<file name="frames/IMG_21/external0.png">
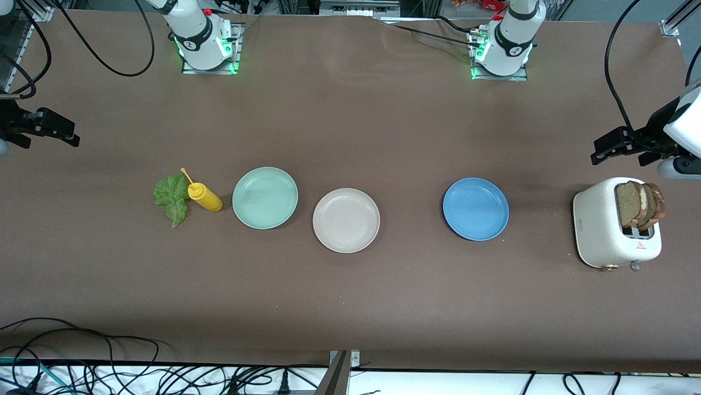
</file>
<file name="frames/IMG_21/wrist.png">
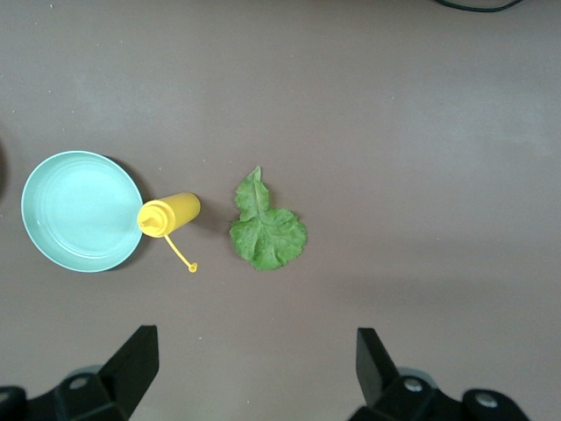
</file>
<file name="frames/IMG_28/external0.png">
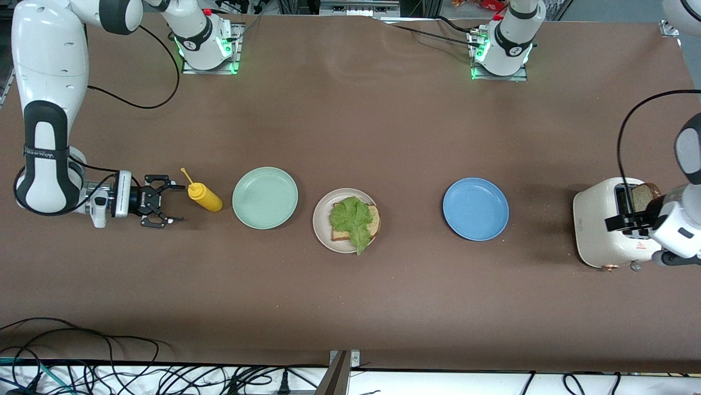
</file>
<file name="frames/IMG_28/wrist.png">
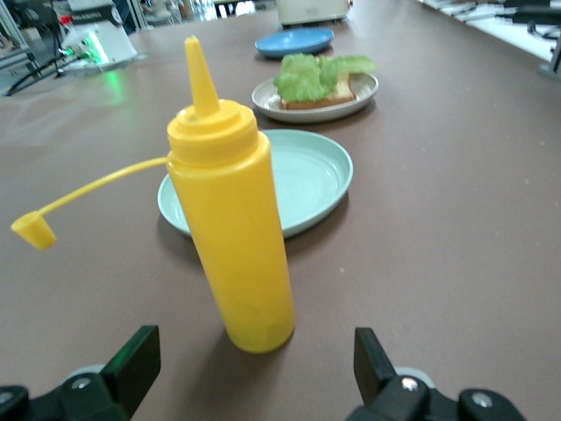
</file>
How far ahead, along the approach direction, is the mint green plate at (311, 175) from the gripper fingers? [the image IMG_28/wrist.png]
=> roughly 8.2 inches
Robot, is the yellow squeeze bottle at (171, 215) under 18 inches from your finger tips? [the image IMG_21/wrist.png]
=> yes
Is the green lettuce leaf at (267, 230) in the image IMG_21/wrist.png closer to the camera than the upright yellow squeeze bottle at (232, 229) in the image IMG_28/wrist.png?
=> no
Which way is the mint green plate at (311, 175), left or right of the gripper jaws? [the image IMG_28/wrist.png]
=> right
